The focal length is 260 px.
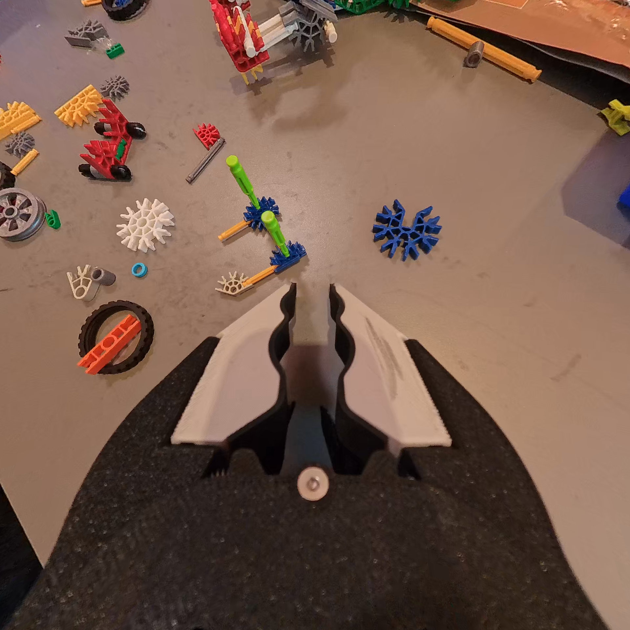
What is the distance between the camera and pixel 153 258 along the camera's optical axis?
0.581ft

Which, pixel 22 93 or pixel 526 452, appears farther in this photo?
pixel 22 93

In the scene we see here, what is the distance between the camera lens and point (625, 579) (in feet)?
0.355

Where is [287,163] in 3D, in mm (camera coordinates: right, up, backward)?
(-19, 104, -181)

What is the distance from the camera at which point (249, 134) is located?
191 millimetres

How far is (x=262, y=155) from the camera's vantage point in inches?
7.30

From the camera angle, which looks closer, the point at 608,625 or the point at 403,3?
the point at 608,625

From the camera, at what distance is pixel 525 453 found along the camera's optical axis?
0.124 meters

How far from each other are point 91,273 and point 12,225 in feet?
0.294

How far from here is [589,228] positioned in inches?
5.65

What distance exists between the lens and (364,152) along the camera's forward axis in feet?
0.573

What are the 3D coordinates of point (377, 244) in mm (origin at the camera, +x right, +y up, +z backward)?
(38, 42, -159)

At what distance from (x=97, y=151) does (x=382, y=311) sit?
0.717 feet

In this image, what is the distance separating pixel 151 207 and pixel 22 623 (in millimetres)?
202

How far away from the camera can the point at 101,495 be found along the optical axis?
0.173 ft

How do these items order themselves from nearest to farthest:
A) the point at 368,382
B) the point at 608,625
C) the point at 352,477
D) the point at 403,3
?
the point at 352,477, the point at 368,382, the point at 608,625, the point at 403,3

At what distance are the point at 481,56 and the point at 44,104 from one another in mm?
344

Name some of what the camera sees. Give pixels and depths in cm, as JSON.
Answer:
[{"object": "built model", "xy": [259, 34], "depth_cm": 17.4}, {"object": "white snowflake connector", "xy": [145, 225], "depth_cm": 17.6}, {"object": "grey wheel", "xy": [20, 215], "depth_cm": 19.2}, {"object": "grey table", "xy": [494, 341], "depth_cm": 13.7}, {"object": "blue snowflake connector", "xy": [405, 232], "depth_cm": 15.1}]
